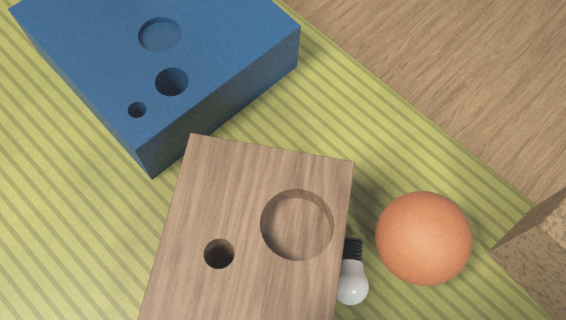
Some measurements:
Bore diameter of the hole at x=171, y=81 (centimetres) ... 2
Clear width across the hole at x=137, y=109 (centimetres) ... 1
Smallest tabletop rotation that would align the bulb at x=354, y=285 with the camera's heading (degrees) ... 2
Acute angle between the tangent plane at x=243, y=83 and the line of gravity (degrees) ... 0
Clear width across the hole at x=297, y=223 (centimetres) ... 4
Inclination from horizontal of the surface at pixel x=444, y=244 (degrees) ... 23
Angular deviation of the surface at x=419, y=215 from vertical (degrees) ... 67
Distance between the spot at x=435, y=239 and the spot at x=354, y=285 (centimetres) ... 6
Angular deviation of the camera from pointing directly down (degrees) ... 23
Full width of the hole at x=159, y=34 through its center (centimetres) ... 3
